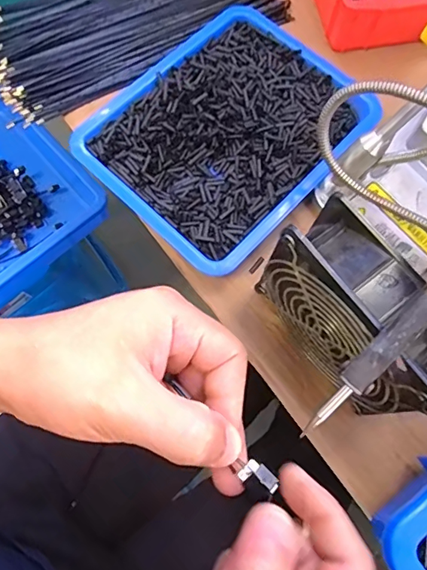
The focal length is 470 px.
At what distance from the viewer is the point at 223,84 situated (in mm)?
393

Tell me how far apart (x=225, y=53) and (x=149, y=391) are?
325 mm

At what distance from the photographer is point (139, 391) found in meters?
0.20

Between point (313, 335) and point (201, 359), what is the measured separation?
0.396 feet

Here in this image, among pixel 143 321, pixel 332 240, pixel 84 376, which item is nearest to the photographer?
pixel 84 376

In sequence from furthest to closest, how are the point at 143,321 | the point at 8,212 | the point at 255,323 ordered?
the point at 8,212 > the point at 255,323 > the point at 143,321

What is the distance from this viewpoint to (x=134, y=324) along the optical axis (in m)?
0.21

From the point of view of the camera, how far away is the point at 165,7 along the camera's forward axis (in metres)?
0.45

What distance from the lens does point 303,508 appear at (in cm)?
22.5

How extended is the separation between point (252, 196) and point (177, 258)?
7.8 cm

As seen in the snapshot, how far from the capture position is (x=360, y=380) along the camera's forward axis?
22.9 cm

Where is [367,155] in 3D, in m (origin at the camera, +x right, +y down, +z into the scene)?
(0.110, -0.093, 0.334)

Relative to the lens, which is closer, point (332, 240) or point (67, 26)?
point (332, 240)

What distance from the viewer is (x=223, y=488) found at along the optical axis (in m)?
0.22

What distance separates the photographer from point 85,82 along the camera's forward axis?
0.42 m

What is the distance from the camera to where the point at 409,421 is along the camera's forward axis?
0.34 meters

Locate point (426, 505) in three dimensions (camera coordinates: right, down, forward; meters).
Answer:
(0.111, 0.114, 0.255)

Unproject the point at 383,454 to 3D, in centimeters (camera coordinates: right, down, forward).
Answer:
(11.8, 11.7, 33.7)

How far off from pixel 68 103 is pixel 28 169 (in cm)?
31.1

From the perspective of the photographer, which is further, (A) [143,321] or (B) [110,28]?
(B) [110,28]

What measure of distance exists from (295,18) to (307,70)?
0.10 meters

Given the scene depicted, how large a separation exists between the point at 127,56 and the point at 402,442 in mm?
400

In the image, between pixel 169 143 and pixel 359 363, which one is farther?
pixel 169 143
